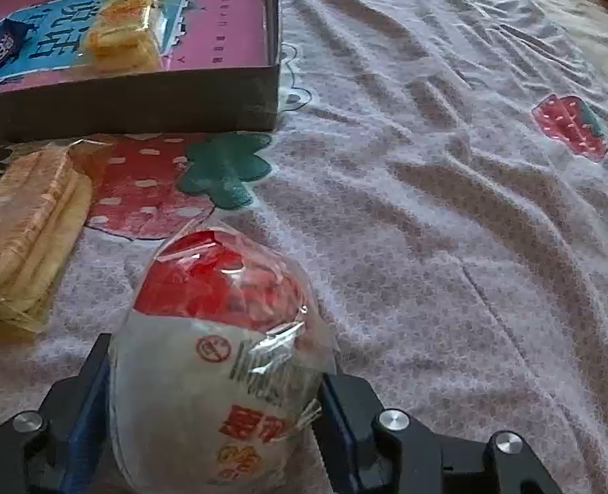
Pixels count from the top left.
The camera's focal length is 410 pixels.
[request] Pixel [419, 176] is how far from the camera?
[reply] ~0.174m.
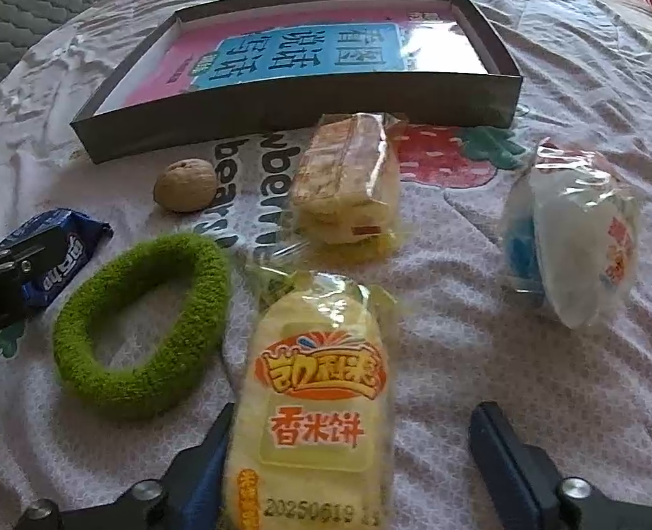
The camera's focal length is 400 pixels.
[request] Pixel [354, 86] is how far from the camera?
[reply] ~0.213m.
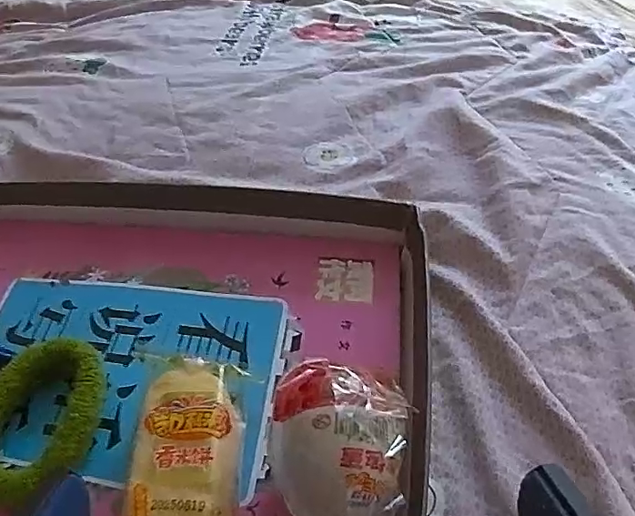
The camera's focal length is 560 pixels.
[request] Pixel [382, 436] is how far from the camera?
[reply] ~0.185m.
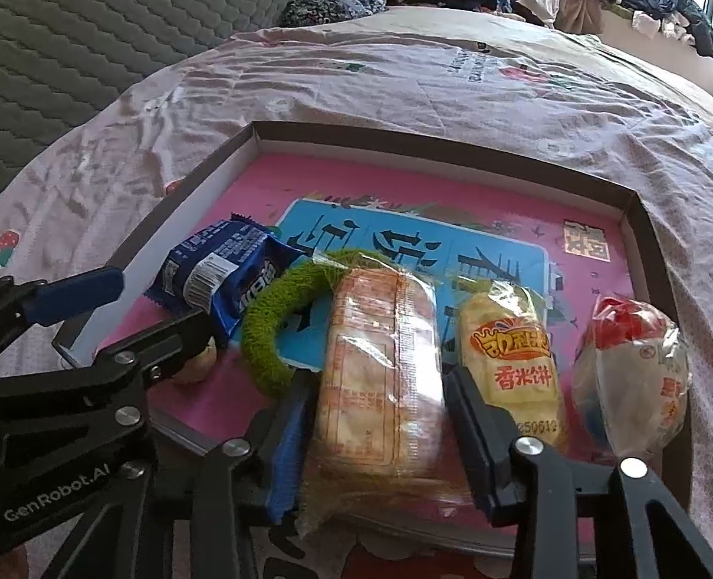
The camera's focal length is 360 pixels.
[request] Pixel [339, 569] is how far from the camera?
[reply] ~0.108m.
